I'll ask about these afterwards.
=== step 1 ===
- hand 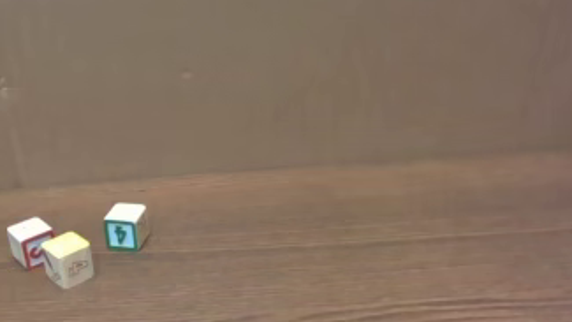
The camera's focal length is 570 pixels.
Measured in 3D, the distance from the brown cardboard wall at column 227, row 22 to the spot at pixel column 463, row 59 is 24.7 cm.
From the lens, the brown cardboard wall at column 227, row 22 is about 57.5 cm away.
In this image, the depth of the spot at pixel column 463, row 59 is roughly 63.9 cm.
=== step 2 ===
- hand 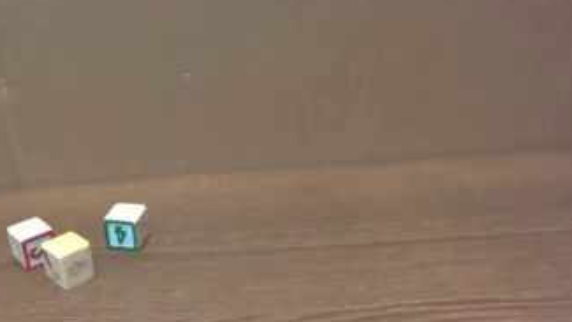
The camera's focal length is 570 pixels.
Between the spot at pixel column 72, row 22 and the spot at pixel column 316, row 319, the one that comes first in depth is the spot at pixel column 316, row 319.
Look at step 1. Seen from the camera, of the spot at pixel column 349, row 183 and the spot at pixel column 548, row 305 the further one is the spot at pixel column 349, row 183.
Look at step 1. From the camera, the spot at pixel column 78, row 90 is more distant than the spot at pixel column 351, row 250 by 8.1 cm.
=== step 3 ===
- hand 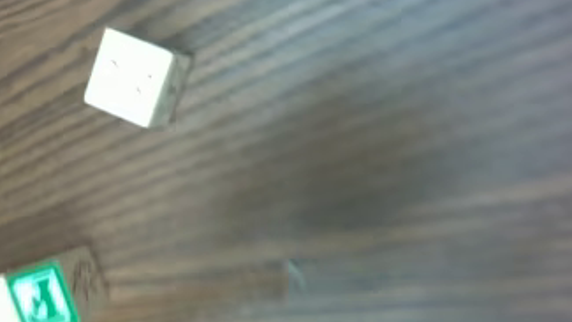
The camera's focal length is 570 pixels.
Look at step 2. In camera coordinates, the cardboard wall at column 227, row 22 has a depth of 57.5 cm.
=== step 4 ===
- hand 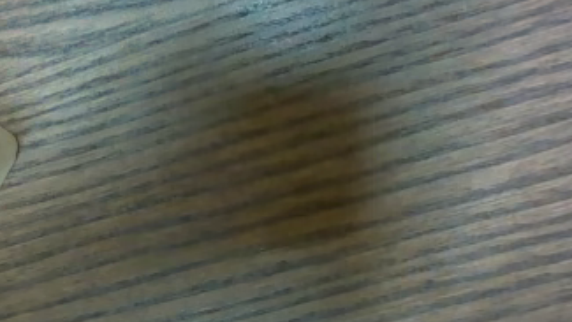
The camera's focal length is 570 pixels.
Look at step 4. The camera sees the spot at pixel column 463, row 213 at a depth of 12.1 cm.
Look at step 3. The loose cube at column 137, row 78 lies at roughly 21.6 cm from the camera.
